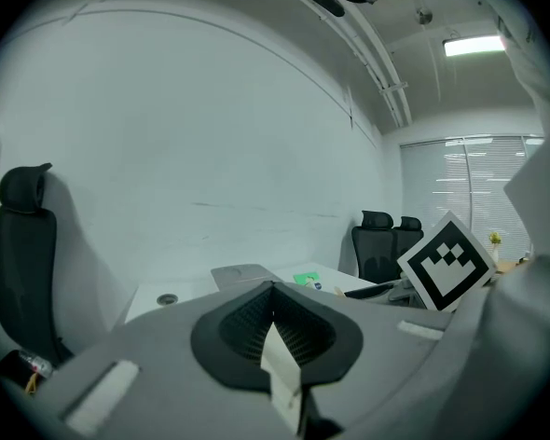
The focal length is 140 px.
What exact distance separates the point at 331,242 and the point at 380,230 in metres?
0.543

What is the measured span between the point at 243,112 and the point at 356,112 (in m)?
1.612

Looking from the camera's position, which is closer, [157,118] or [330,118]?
[157,118]

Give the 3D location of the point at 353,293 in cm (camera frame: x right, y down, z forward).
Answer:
(13.2, 12.4, 20.5)

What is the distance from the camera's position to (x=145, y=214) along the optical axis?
397 millimetres

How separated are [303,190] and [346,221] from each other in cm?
60.2

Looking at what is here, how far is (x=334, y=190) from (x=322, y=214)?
0.240 metres

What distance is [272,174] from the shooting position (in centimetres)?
69.3

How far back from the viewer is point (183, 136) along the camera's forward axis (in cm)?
44.1

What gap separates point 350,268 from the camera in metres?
1.315

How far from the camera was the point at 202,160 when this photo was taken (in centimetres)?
49.9

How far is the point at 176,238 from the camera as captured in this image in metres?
0.469

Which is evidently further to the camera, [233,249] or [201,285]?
[233,249]

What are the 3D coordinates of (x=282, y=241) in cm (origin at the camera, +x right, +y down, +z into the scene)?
(4.3, 12.0, 76.3)

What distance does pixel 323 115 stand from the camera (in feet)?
2.985

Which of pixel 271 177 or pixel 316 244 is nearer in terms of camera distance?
pixel 271 177

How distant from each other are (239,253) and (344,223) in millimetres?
940

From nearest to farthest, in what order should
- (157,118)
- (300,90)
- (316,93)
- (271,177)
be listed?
(157,118) < (271,177) < (300,90) < (316,93)

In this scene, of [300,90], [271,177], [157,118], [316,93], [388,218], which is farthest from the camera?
[388,218]

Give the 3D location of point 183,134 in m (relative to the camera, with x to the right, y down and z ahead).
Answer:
(-0.361, -0.333, 0.439)

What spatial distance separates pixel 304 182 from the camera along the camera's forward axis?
82.6cm

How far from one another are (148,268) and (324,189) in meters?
1.065

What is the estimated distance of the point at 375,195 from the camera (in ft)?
5.306
